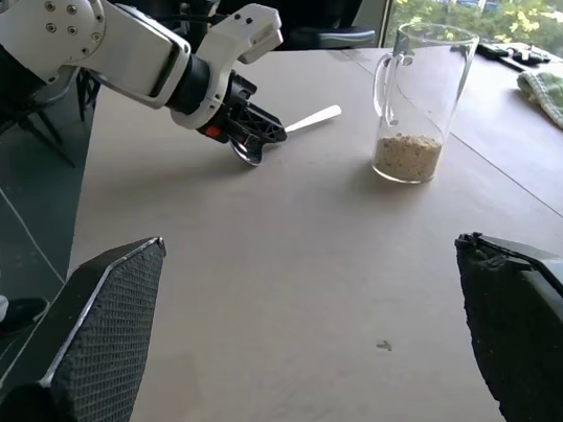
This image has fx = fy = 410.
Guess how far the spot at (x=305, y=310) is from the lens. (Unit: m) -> 0.264 meters
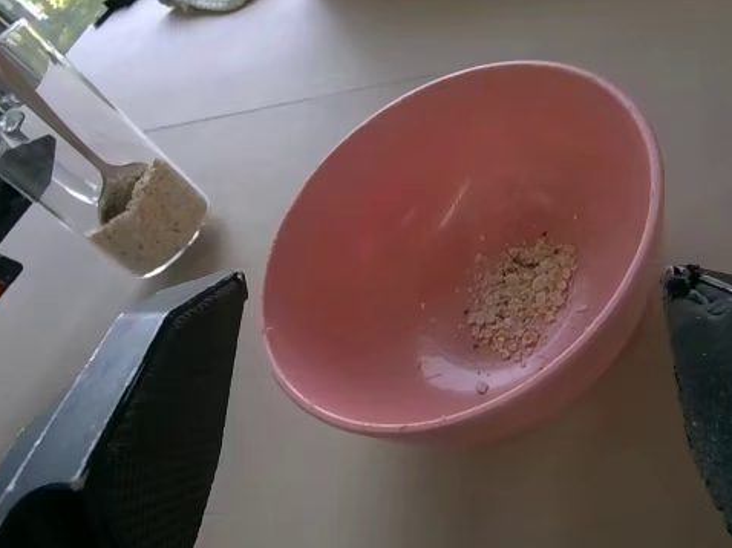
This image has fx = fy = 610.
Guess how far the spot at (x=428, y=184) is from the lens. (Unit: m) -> 0.237 meters
